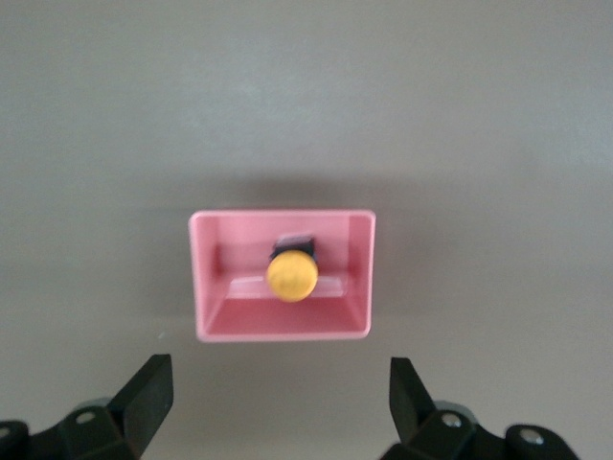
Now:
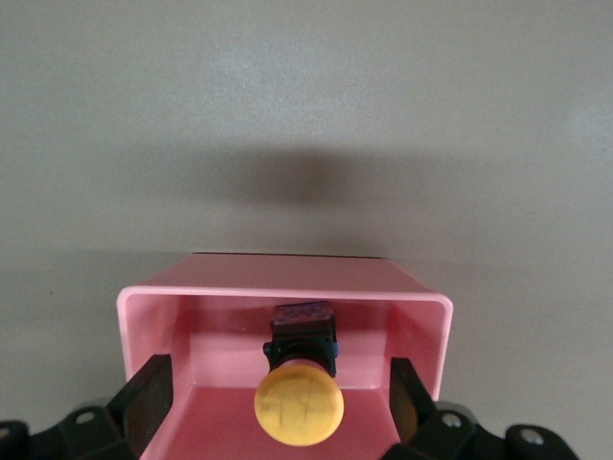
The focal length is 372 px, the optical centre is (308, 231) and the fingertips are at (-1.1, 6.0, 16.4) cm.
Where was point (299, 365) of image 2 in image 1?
[292, 251]
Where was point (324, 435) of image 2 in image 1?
[307, 291]
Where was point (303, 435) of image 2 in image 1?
[295, 292]
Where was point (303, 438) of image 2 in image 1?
[295, 294]
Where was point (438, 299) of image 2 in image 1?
[366, 213]
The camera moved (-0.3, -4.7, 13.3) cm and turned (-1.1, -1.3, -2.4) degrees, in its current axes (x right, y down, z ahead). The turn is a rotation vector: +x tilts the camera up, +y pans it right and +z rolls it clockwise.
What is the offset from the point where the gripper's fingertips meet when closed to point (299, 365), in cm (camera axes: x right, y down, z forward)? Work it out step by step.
In image 1: (292, 251)
Lens distortion: small
With the camera's turn undone = (292, 251) rotated by (1.1, 1.3, 2.4) degrees = (300, 243)
Shift in y = 243 - 365 = -122 px
Pixels from centre = 243 - 231 = 12 px
Depth = (focal length · move down - pixels from centre · move ahead) / shift = (372 · (-4.7) - 12 · 13.3) / (-122) = (-1748.4 - 159.6) / (-122) = -1908 / (-122) = 15.6 cm
Right of the camera = (x - centre x) · depth / focal length = (299 - 308) · 15.6 / 372 = -0.4 cm
Down from the camera = (y - centre y) · depth / focal length = (365 - 231) · 15.6 / 372 = 5.6 cm
Offset = (right, down, depth) - fingertips = (-0.4, 5.6, 15.6) - (-1.1, 6.0, 16.4) = (0.7, -0.4, -0.8) cm
Between the fingers? yes
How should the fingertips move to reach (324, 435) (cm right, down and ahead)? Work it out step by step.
In image 1: (307, 291)
Lens distortion: small
With the camera's turn undone = (307, 291) rotated by (1.1, 1.3, 2.4) degrees = (313, 284)
Shift in y = 284 - 435 = -151 px
Pixels from centre = 284 - 231 = 53 px
Depth = (focal length · move down - pixels from centre · move ahead) / shift = (372 · (-4.7) - 53 · 13.3) / (-151) = (-1748.4 - 704.9) / (-151) = -2453.3 / (-151) = 16.2 cm
Right of the camera = (x - centre x) · depth / focal length = (324 - 308) · 16.2 / 372 = 0.7 cm
Down from the camera = (y - centre y) · depth / focal length = (435 - 231) · 16.2 / 372 = 8.9 cm
Offset = (right, down, depth) - fingertips = (0.7, 8.9, 16.2) - (-1.1, 6.0, 16.4) = (1.8, 2.9, -0.2) cm
Between the fingers? no
